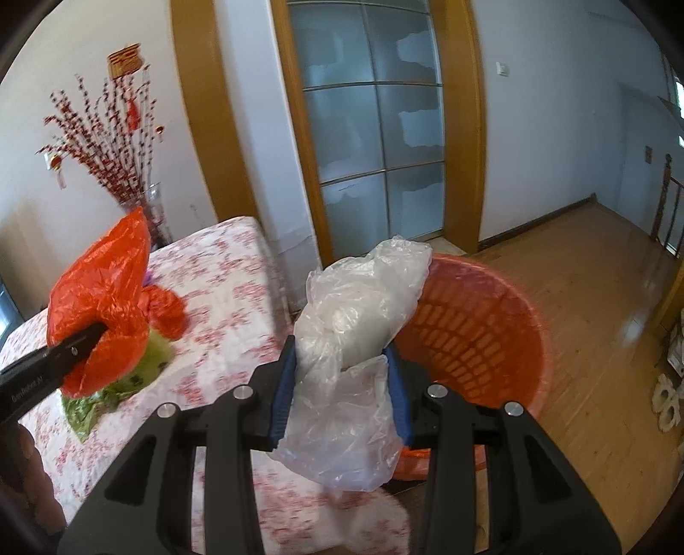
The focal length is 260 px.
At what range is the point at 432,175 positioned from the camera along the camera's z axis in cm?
150.1

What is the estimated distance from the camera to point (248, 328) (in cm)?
27.4

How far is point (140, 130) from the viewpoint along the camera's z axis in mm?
447

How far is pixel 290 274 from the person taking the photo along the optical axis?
3.828 feet

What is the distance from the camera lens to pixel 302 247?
111.6 cm

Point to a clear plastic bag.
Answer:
(359, 316)

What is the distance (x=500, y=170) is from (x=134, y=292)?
1.77m

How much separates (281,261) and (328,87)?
0.88 metres

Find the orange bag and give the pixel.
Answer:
(103,299)

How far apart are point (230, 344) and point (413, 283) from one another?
213 millimetres

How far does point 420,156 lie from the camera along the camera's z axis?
140.6cm

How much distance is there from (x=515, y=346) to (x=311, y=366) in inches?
10.80

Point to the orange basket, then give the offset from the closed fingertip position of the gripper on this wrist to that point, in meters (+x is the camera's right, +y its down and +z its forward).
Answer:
(483, 325), offset (0.199, 0.028, 0.196)

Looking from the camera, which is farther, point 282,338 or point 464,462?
point 282,338

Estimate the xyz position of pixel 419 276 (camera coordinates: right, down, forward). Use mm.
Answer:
(40, -1, 130)

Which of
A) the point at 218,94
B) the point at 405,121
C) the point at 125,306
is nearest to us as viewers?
the point at 125,306

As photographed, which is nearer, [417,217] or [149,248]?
[149,248]

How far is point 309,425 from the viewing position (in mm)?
97

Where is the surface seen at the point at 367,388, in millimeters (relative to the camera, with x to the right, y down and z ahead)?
(12, 48, 108)

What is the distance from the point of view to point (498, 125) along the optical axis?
3.714 ft
